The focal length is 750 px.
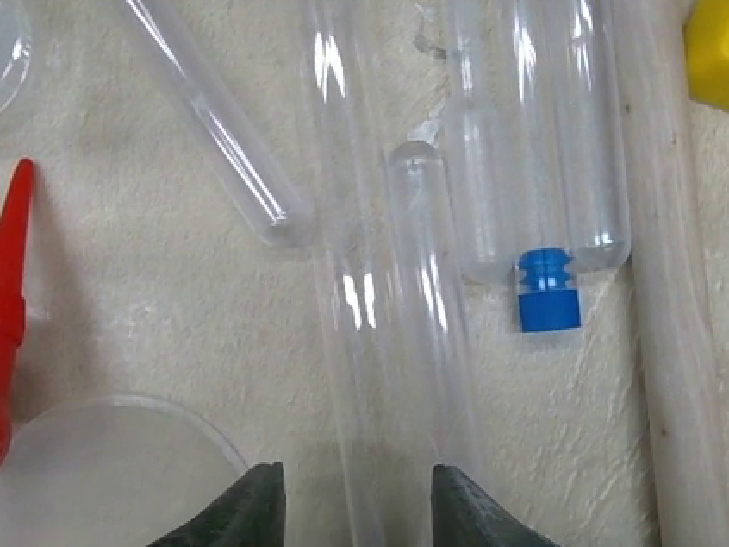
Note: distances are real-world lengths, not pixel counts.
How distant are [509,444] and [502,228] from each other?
47mm

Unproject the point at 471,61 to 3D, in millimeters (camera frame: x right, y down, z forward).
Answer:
(24, -47, 167)

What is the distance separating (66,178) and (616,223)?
0.12m

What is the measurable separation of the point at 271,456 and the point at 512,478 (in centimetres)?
5.3

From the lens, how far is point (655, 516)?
6.36 inches

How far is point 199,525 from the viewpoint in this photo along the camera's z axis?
0.10 meters

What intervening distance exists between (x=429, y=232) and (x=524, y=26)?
0.05 metres

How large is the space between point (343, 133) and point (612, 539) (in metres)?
0.11

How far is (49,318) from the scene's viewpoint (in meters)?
0.17

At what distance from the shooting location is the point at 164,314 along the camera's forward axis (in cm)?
16.6

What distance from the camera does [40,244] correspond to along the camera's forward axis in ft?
0.55

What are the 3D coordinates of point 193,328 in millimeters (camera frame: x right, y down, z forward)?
(-38, 12, 166)

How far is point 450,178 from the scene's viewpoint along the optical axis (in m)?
0.17

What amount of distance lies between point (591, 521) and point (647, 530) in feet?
0.04

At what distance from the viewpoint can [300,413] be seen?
0.539ft

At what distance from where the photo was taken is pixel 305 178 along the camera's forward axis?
167 mm

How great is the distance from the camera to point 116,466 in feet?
0.54

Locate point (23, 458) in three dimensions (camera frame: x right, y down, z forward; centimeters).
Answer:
(-7.6, 4.1, 16.4)
